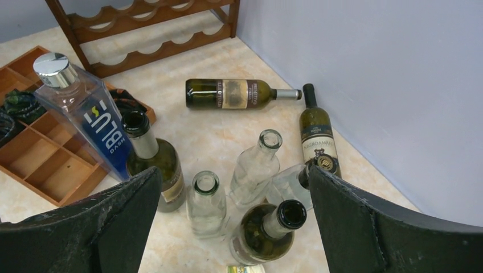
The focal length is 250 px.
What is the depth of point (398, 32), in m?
0.441
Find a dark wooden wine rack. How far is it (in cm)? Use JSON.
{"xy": [74, 24], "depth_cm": 51.4}
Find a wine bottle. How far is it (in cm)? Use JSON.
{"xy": [212, 93], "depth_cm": 57.5}
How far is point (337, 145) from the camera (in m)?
0.632
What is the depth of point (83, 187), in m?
0.464
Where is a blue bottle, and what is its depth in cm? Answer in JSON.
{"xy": [73, 95], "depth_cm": 28.1}
